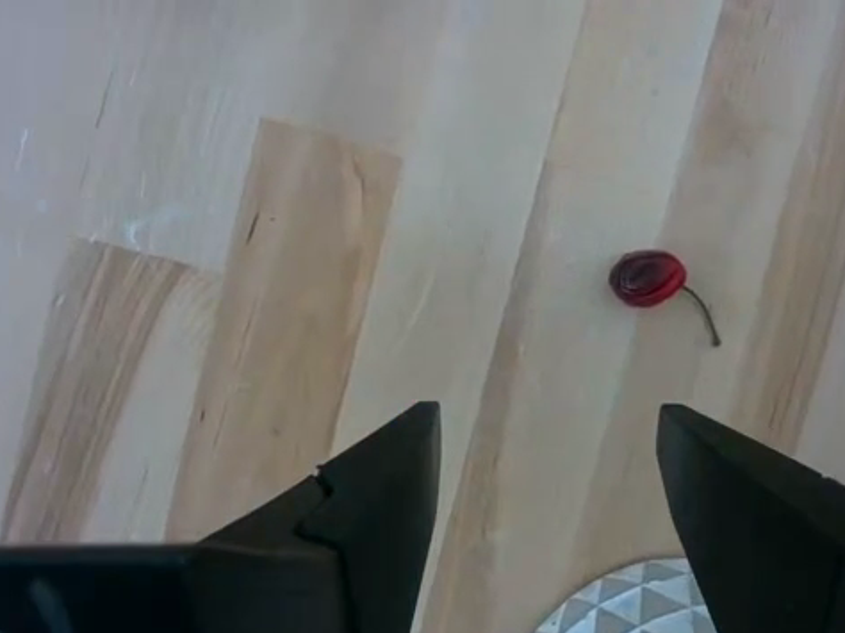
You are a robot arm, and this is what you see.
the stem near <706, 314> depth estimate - 20.5 cm
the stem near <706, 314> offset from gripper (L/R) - 6.4 cm to the right
